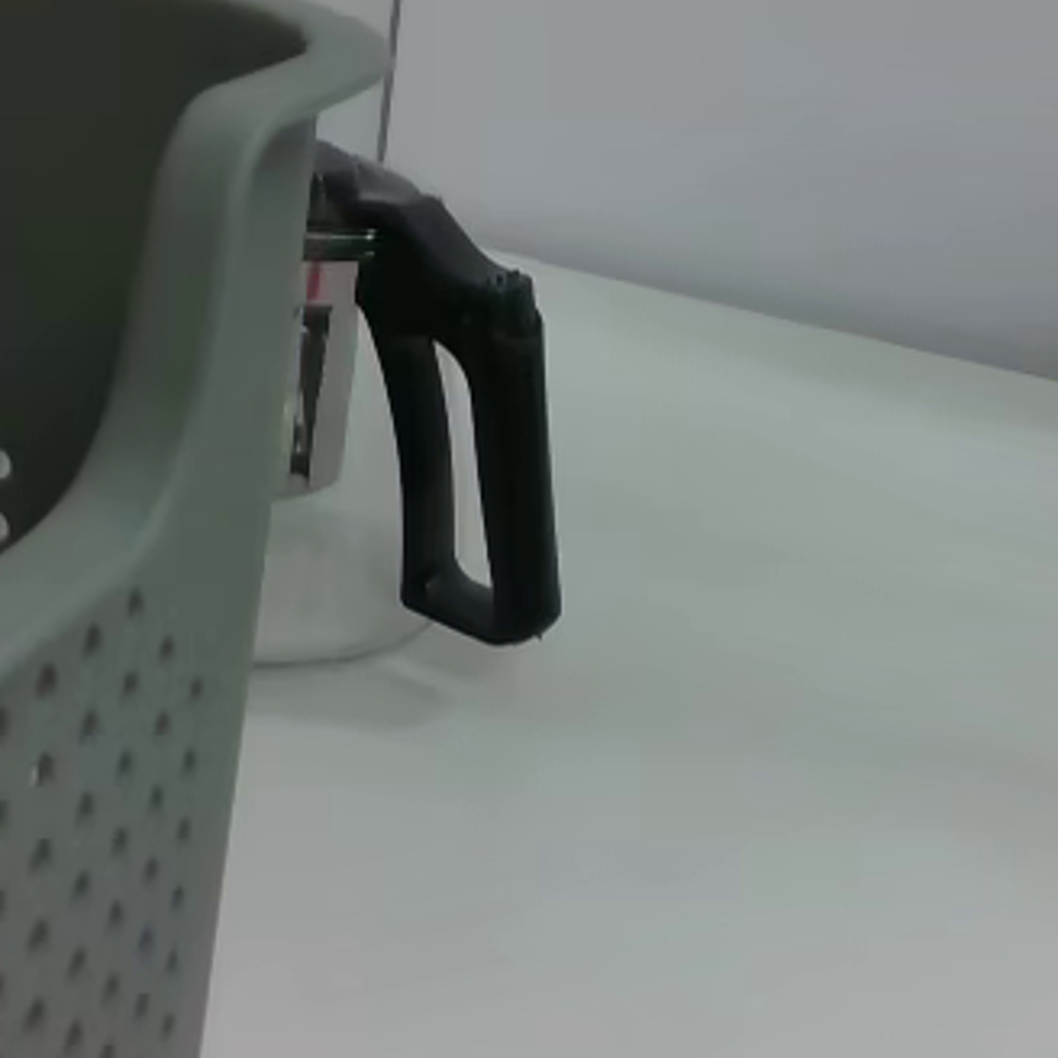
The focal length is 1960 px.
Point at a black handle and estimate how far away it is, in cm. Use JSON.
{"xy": [433, 295], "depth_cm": 44.8}
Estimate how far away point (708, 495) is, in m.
0.639
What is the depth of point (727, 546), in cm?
60.5
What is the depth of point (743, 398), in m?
0.734
